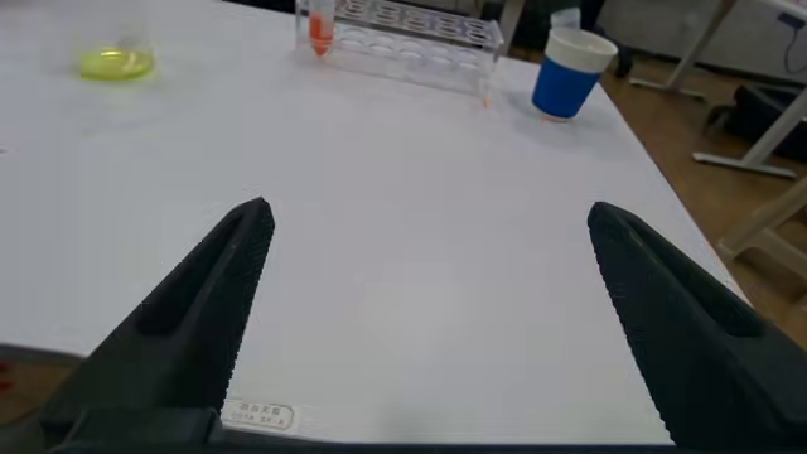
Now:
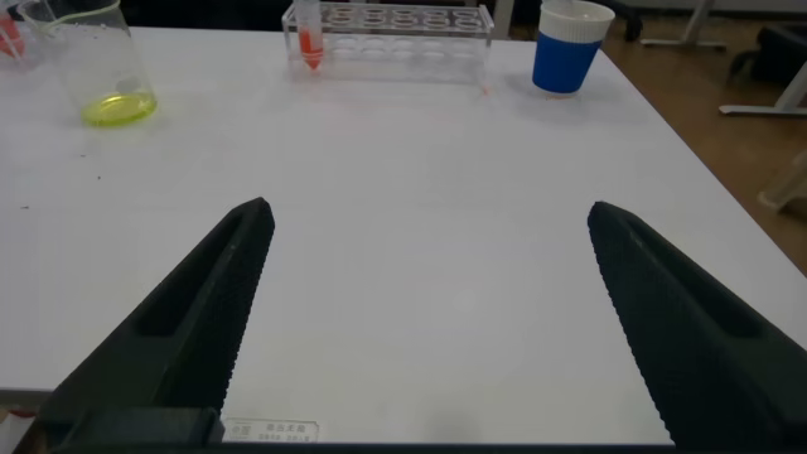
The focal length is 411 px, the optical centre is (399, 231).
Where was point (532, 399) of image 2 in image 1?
[504, 404]
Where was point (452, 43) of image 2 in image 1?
[458, 52]
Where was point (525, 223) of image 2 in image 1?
[512, 236]
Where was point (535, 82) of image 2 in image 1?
[534, 102]
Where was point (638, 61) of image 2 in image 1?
[625, 98]
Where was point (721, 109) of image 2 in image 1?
[694, 155]
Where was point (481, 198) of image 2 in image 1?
[472, 206]
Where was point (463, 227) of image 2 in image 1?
[453, 232]
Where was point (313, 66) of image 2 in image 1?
[319, 53]
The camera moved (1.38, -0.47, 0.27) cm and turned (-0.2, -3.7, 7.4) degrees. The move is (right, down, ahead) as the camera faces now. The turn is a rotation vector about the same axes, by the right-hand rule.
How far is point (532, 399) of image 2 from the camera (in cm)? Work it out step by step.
Match in image 1: (504, 404)
Lens distortion: small
With the camera's turn undone = (504, 404) rotated by (0.2, 3.7, -7.4) degrees = (554, 389)
Parallax in x = 554 - 532 = 22 px
Pixels from centre = 554 - 399 = 155 px
Depth = (focal length · move right - pixels from centre · move ahead) / parallax = (411 · 1.38 - 155 · 0.27) / 22 = (567.18 - 41.85) / 22 = 525.33 / 22 = 23.9 cm
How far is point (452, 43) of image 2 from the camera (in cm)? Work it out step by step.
Match in image 1: (458, 52)
Lens distortion: small
With the camera's turn undone = (458, 52) rotated by (0.2, 3.7, -7.4) degrees = (461, 41)
Parallax in x = 461 - 452 = 9 px, too small to triangulate
Depth by eye ≈ 50.1 cm
